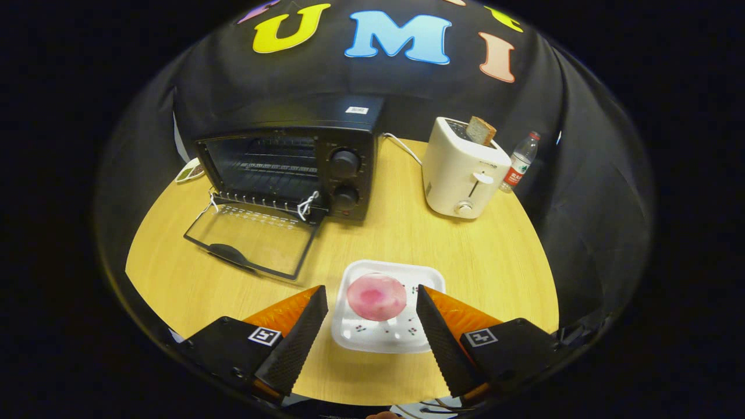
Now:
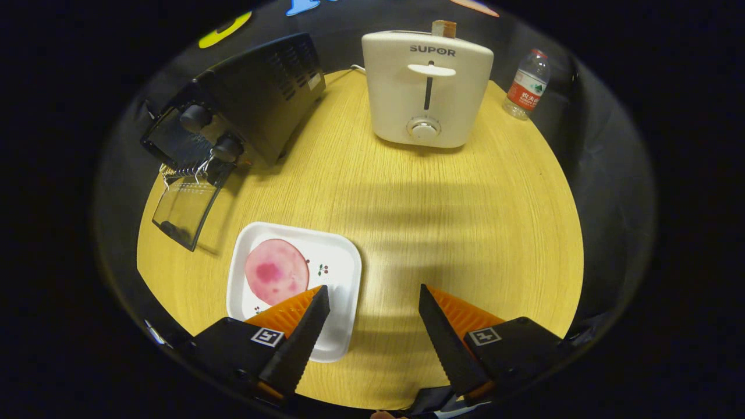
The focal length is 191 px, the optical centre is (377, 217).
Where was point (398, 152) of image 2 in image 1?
[442, 220]
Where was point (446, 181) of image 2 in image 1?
[471, 238]
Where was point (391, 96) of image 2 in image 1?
[454, 188]
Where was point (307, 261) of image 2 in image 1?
[403, 286]
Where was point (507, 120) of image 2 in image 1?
[498, 194]
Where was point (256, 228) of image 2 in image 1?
[361, 264]
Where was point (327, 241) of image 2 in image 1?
[418, 273]
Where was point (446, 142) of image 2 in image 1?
[470, 215]
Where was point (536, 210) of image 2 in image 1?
[519, 251]
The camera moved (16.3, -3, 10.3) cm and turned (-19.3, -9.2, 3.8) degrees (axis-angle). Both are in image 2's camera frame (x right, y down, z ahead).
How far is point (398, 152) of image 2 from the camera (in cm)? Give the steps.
Match in image 1: (442, 220)
Lens distortion: too large to triangulate
Depth ≈ 23.2 cm
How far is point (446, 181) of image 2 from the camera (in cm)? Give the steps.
Match in image 1: (471, 238)
Lens distortion: too large to triangulate
Depth ≈ 20.9 cm
